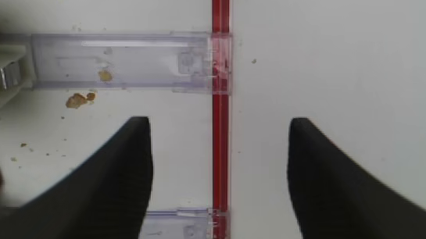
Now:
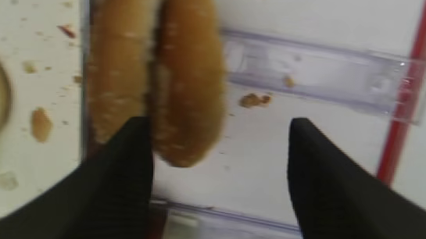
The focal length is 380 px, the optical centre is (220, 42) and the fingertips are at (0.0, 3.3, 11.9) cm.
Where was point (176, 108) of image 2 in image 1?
out of view
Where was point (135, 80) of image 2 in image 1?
out of view
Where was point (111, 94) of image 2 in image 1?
out of view
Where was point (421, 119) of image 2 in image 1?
[233, 89]
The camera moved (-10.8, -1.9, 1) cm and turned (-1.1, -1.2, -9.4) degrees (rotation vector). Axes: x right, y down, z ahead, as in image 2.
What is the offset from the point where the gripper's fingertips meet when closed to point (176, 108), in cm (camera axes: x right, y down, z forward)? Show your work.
In image 1: out of view, so can't triangulate
Estimated depth ≈ 14.8 cm
Right of the camera = (x - centre x) × depth / focal length = (176 - 220) × 14.8 / 380 = -1.7 cm
Down from the camera = (y - centre y) × depth / focal length = (108 - 42) × 14.8 / 380 = 2.6 cm
Offset = (right, down, depth) - fingertips = (-1.7, 2.6, 14.8) - (0.0, 3.3, 11.9) = (-1.7, -0.7, 2.9) cm
Is that point where the fingertips would close? no
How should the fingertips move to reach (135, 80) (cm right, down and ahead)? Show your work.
In image 1: out of view, so can't triangulate
Estimated depth ≈ 14.1 cm
Right of the camera = (x - centre x) × depth / focal length = (135 - 220) × 14.1 / 380 = -3.2 cm
Down from the camera = (y - centre y) × depth / focal length = (80 - 42) × 14.1 / 380 = 1.4 cm
Offset = (right, down, depth) - fingertips = (-3.2, 1.4, 14.1) - (0.0, 3.3, 11.9) = (-3.2, -1.9, 2.2) cm
Is that point where the fingertips would close? no
